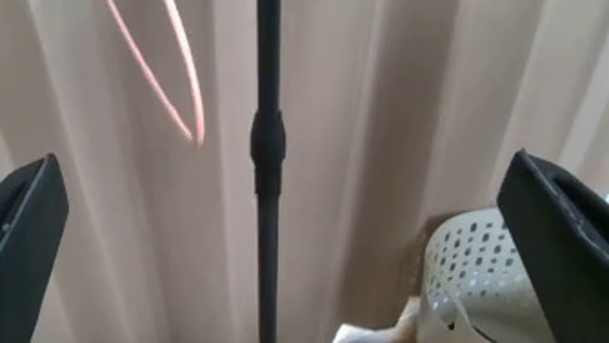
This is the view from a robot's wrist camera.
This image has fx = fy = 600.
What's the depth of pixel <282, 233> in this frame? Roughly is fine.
Close to 42 inches.
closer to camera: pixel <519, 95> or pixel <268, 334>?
Pixel <268, 334>.
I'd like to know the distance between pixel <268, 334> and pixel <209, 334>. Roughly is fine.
approx 14 inches
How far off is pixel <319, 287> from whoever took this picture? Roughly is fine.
45 inches or so.
